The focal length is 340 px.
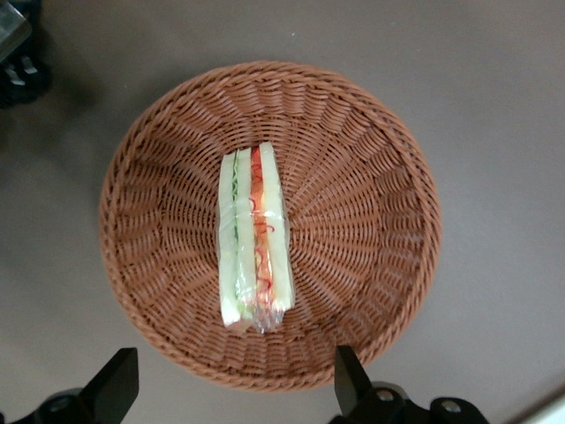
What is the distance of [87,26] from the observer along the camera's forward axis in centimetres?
30.9

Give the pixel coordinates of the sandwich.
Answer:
(254, 239)

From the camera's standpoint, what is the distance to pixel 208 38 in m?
0.311

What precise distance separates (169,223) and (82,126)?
0.410 ft

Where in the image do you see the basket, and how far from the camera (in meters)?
(371, 222), 0.330 meters

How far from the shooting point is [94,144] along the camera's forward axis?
33.1 cm

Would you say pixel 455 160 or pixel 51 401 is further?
pixel 455 160

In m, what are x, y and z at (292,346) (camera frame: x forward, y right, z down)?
(0.343, 0.008, 0.131)

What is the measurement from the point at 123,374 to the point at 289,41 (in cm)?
29.3

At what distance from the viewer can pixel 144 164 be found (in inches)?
11.59

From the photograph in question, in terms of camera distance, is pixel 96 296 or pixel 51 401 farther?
pixel 96 296

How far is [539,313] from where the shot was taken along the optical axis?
365mm

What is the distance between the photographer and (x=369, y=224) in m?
0.328

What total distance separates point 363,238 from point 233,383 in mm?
185

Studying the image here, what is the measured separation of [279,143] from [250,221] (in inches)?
3.76

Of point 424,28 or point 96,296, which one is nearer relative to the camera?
point 424,28

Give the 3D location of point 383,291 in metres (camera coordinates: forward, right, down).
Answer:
(0.326, 0.094, 0.072)

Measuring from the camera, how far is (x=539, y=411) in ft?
1.276

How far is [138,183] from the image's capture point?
0.980ft
